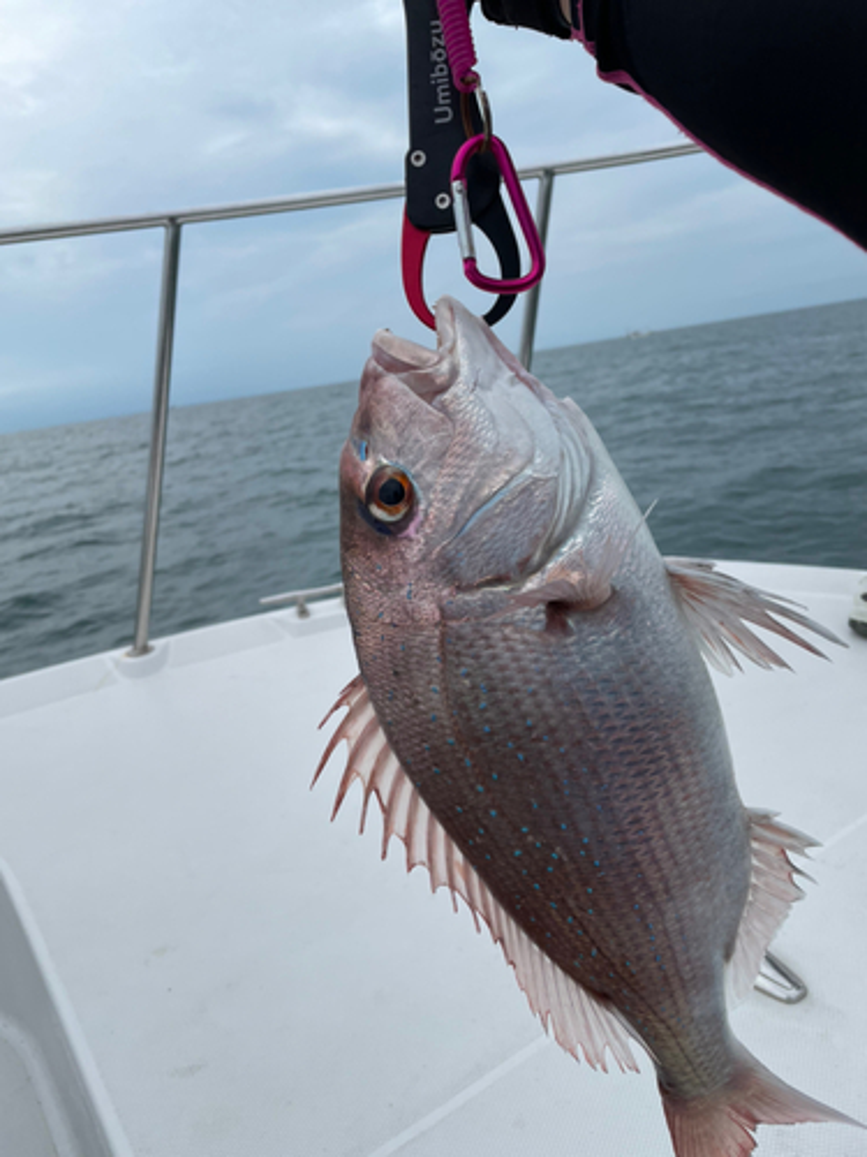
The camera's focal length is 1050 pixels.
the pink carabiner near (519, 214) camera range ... 44 cm
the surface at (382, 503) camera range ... 47 cm
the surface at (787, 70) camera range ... 31 cm
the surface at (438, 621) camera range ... 46 cm
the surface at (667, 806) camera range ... 46 cm
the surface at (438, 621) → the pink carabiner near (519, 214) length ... 18 cm
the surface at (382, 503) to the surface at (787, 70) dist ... 23 cm
